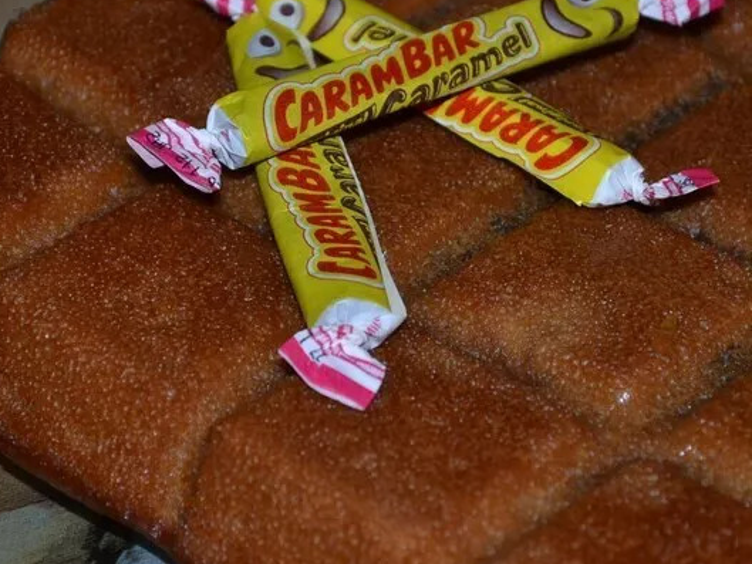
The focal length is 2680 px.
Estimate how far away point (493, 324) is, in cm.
38.9
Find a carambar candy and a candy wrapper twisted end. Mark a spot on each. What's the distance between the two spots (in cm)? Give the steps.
Carambar candy: at (452, 73), depth: about 40.6 cm
Candy wrapper twisted end: at (336, 364), depth: about 37.5 cm
Difference across the image: about 4.6 cm
Depth difference = 40.6 - 37.5 = 3.1 cm
Distance = sqrt(difference across the image^2 + depth difference^2) = sqrt(4.6^2 + 3.1^2) = 5.5 cm
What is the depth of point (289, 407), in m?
0.379
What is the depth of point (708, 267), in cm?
39.6
